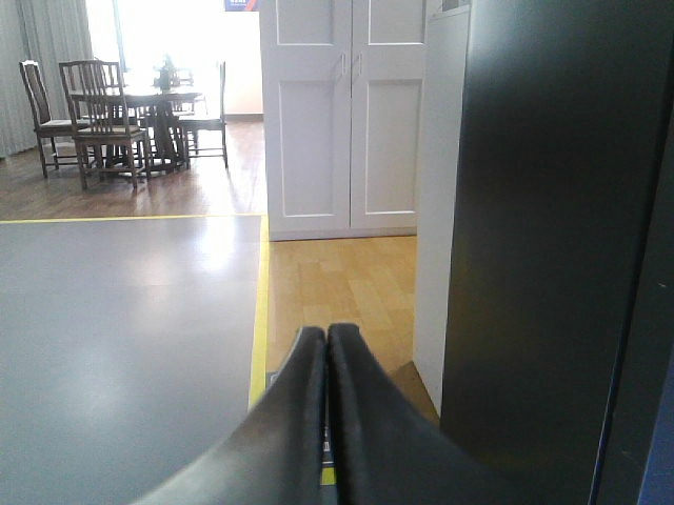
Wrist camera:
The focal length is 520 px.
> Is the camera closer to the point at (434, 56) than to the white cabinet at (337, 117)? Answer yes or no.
yes
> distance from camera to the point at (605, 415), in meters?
0.640 meters
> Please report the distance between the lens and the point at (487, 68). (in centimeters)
95.6 centimeters
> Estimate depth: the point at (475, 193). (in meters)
1.031 meters
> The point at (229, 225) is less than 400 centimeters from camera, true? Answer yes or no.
yes
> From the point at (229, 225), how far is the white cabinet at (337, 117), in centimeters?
100.8 centimeters
